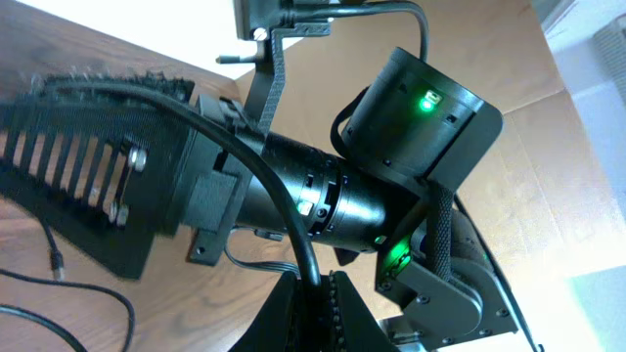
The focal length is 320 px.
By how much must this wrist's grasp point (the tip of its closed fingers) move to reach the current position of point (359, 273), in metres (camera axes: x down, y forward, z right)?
(0.233, 0.779, 0.121)

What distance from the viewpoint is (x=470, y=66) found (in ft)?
2.559

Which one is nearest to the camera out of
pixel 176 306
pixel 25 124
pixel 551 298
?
pixel 25 124

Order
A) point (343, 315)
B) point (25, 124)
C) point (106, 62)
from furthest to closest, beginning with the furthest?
1. point (106, 62)
2. point (25, 124)
3. point (343, 315)

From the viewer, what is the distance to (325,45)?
0.908m

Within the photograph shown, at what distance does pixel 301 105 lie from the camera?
93.4 centimetres

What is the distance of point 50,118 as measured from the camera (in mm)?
103

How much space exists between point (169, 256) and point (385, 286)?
1.568 feet

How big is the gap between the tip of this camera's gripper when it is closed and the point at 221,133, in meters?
0.055

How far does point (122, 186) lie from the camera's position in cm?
11.5

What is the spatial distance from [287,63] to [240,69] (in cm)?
14.1

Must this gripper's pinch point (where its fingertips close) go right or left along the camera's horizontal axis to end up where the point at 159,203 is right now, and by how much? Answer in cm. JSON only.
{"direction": "left", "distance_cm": 5.5}

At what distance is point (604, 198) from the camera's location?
685mm

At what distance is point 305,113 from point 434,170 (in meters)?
0.784

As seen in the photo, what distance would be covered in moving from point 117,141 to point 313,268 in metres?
0.079

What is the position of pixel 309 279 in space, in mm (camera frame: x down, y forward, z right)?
(28, 87, -2)

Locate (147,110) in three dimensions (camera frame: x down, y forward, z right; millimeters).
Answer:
(-22, 105, -56)

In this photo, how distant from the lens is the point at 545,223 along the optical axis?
0.722 metres

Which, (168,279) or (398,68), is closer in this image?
(398,68)

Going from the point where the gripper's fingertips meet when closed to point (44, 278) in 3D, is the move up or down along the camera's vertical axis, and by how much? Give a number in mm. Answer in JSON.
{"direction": "down", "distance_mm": 89}

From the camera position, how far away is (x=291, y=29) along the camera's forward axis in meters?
0.149

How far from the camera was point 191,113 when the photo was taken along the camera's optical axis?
101 millimetres

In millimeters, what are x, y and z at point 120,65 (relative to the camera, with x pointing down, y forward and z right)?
(-212, 597, -370)

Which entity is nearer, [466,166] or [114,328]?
[466,166]

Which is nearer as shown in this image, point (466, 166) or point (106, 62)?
point (466, 166)

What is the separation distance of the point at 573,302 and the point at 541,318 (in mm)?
76
